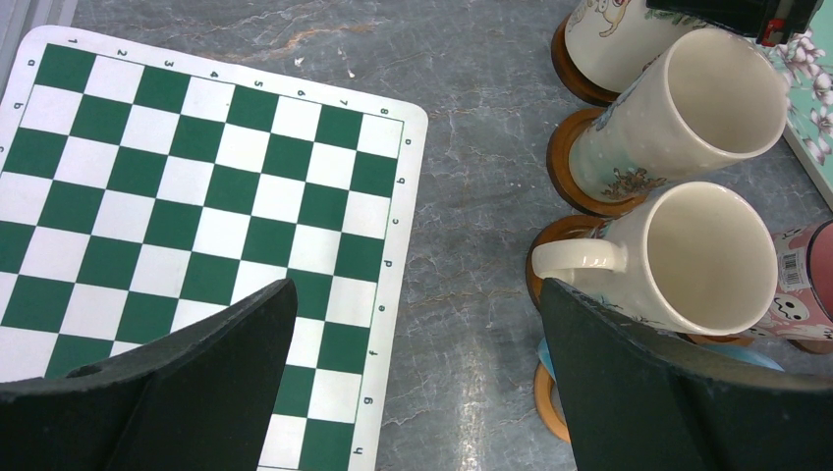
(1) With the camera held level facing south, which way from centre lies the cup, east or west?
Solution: west
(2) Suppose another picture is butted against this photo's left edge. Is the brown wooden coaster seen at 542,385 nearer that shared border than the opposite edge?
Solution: no
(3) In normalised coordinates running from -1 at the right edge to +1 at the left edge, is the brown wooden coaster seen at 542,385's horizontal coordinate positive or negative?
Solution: negative
